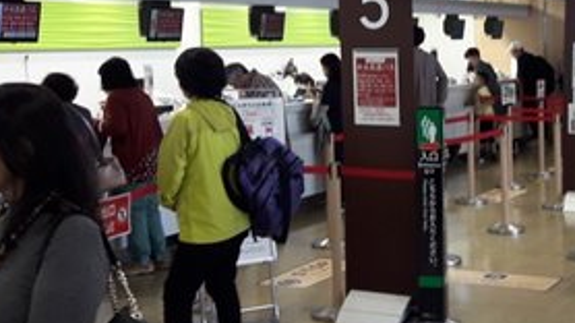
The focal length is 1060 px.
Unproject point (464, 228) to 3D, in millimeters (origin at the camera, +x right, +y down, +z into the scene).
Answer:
(1440, 549, 8584)

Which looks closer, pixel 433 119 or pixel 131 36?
pixel 433 119

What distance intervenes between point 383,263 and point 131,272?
2265mm

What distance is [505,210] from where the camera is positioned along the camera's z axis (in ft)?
27.5

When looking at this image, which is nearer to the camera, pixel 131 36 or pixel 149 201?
pixel 149 201

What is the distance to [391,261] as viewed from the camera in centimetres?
580

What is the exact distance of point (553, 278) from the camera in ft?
22.1

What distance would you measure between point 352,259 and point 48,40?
6.49 m

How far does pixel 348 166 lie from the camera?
19.3 feet

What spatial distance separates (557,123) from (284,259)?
3300 millimetres

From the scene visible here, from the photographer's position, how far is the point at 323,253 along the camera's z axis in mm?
7909

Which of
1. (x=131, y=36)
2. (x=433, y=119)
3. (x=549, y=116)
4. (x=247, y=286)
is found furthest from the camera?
(x=131, y=36)

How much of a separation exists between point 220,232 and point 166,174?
34 centimetres

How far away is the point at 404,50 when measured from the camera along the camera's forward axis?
5.58 meters

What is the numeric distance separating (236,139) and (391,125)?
1.19 meters

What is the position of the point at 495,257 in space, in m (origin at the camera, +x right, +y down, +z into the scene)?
(1.47, 0.68, 7.44)

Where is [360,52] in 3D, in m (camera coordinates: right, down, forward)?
(0.40, -0.59, 5.71)

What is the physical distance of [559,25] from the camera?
1599 cm

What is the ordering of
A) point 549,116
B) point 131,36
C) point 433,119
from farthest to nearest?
1. point 131,36
2. point 549,116
3. point 433,119

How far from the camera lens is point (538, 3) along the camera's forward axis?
15597 millimetres

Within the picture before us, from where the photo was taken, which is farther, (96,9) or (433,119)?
(96,9)

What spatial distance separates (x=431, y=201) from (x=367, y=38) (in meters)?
0.95

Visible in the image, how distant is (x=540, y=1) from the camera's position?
1562cm
